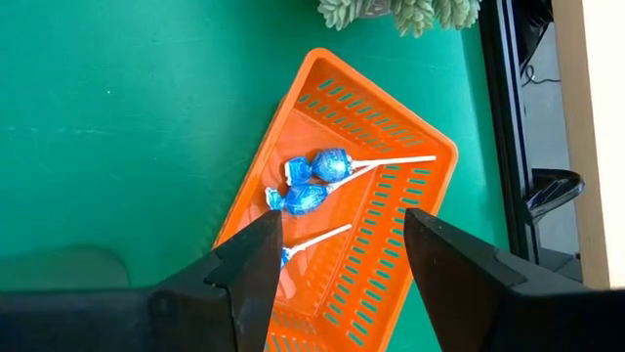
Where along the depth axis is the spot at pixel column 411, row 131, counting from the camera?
I'd estimate 0.188 metres.
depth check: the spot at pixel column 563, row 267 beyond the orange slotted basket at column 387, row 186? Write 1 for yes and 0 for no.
1
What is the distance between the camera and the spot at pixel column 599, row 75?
Approximately 0.330 metres.
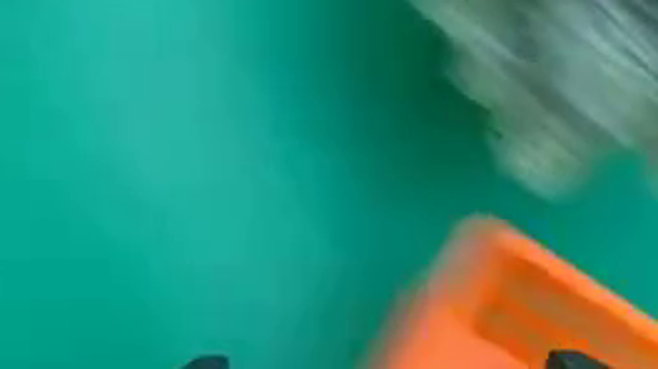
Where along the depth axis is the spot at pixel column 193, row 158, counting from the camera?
I'd estimate 0.244 metres.
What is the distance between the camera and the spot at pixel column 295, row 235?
Approximately 0.248 metres.
